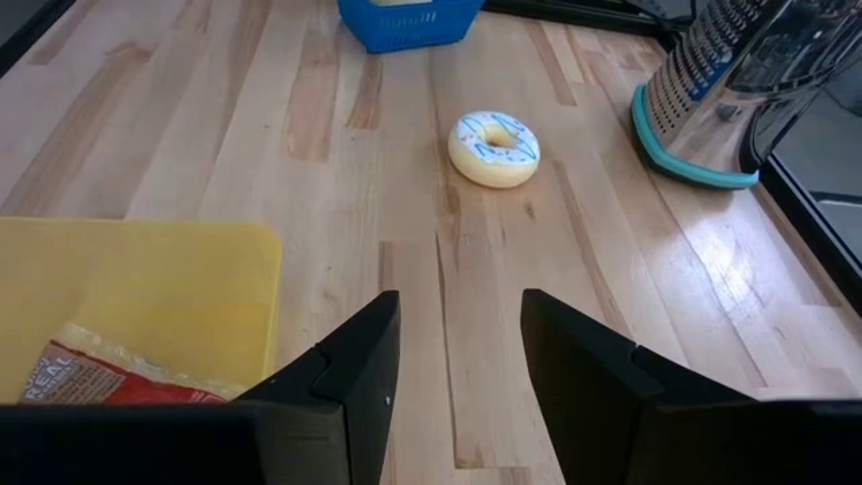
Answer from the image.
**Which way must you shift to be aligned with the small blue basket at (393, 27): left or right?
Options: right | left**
left

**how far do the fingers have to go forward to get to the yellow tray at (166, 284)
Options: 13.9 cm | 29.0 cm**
13.9 cm

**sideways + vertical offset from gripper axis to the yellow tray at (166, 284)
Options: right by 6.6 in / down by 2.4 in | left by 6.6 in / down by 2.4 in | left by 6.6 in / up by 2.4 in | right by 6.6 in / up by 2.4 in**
left by 6.6 in / down by 2.4 in

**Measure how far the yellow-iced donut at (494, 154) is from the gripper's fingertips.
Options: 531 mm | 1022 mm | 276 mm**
276 mm

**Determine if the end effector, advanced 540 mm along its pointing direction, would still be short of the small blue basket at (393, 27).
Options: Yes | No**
No

